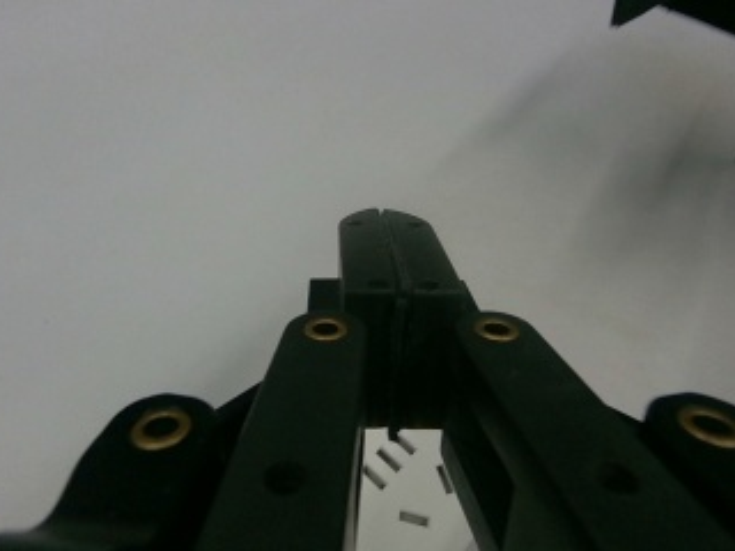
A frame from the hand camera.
The range offset of the spot at pixel (21, 53) beyond the spot at pixel (168, 210) is five centimetres.
The range offset of the spot at pixel (242, 366) beyond the spot at pixel (550, 393) is twelve centimetres.
The range offset of the spot at pixel (364, 99) beyond the spot at pixel (697, 379) is eight centimetres.
From where the picture was taken, the spot at pixel (106, 42) is about twenty-nine centimetres away.
